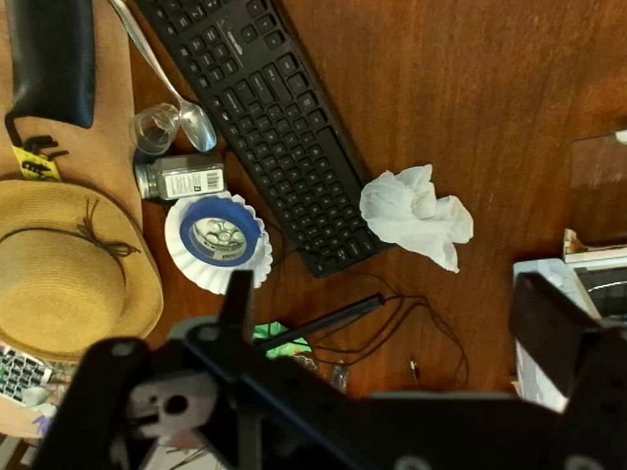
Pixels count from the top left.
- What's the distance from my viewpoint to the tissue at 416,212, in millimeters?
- 620 mm
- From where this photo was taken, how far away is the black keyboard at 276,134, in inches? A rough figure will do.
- 23 in
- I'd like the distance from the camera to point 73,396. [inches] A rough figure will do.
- 4 in
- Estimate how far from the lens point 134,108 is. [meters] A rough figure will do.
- 0.60 m
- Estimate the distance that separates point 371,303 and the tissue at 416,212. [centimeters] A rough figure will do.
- 17 cm
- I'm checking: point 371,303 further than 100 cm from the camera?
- No
